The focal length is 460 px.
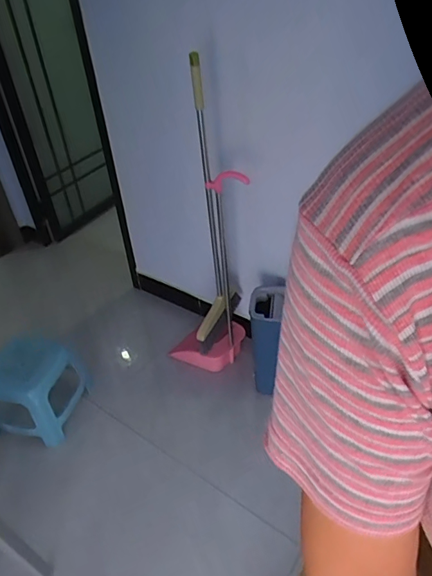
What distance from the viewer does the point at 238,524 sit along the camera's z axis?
1.298m

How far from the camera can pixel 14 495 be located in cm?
134.0

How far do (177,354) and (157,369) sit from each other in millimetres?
95

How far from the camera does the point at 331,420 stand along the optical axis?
25.2 centimetres

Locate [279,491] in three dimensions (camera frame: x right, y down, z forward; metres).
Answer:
(0.185, 0.593, 1.343)

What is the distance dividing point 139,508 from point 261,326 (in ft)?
2.130

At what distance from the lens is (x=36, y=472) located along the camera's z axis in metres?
1.428

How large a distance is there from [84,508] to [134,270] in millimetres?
993

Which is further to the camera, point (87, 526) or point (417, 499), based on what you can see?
point (87, 526)

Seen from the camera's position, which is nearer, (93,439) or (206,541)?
(206,541)

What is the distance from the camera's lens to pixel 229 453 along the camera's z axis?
147.2 centimetres

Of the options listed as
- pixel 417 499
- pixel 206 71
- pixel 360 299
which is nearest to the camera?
pixel 360 299

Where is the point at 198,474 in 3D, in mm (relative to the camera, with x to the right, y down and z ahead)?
(-53, 579, 1433)

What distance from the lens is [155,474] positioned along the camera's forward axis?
1.449 metres

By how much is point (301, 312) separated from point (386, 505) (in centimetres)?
12.2

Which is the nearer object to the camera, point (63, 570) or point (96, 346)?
point (63, 570)

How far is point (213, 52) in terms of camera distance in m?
1.163

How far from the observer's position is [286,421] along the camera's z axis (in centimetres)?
29.3

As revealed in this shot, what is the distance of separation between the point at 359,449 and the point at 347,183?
0.463 feet

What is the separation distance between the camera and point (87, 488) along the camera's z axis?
141.2 cm

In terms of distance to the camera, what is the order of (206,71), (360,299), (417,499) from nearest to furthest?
(360,299)
(417,499)
(206,71)

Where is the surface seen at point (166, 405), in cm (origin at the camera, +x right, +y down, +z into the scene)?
(-17.5, 41.7, 163.5)
